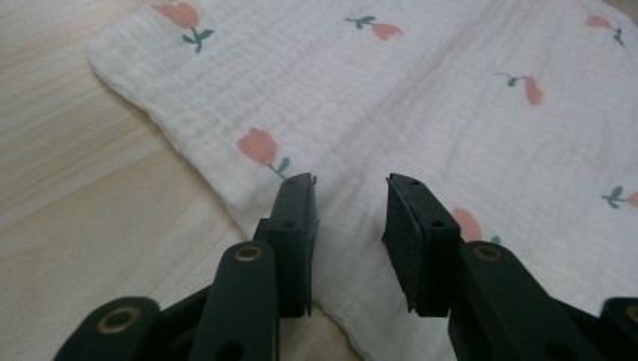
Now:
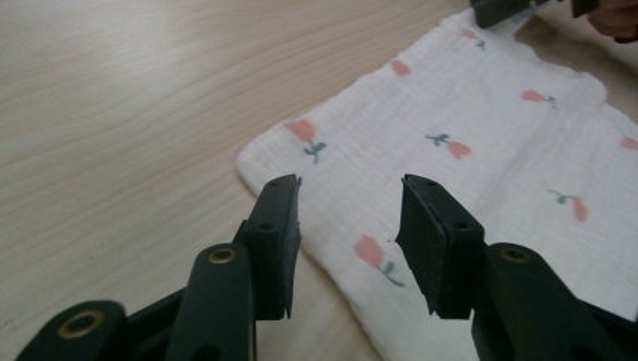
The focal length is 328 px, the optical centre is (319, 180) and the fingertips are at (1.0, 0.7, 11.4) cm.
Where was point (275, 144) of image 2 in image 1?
[139, 29]
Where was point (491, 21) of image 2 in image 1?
out of view
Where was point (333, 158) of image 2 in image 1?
[221, 46]
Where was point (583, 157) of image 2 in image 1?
[541, 37]
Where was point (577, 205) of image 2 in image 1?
[531, 87]
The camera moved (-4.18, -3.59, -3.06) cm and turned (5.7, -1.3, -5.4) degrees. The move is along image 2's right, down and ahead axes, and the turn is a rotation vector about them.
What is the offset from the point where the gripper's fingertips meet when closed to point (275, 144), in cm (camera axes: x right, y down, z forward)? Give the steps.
Match in image 1: (139, 29)
Lens distortion: small
Without the rotation = (139, 29) rotated by (-5.7, 1.3, 5.4) degrees = (168, 54)
Disparity in x = 168 - 275 = -107 px
Pixels from centre = 168 - 319 = -151 px
Depth = (focal length * move right - pixels from centre * move ahead) / disparity = (328 * (-4.18) - (-151) * (-3.06)) / (-107) = (-1371.04 - 462.06) / (-107) = -1833.1 / (-107) = 17.1 cm
Right of the camera = (x - centre x) * depth / focal length = (275 - 319) * 17.1 / 328 = -2.3 cm
Down from the camera = (y - centre y) * depth / focal length = (144 - 180) * 17.1 / 328 = -1.9 cm
From the fingertips = (right, down, depth) - fingertips = (-2.3, -1.9, 17.1) - (1.0, 0.7, 11.4) = (-3.3, -2.6, 5.7) cm
Between the fingers? no
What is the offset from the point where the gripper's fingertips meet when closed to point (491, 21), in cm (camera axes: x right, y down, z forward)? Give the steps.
Match in image 1: out of view, so can't triangulate
Depth by eye ≈ 28.3 cm
Right of the camera ≈ 15.0 cm
Down from the camera ≈ -13.9 cm
From the fingertips = (right, down, depth) - fingertips = (15.0, -13.9, 28.3) - (1.0, 0.7, 11.4) = (14.0, -14.6, 16.9) cm
Between the fingers? no
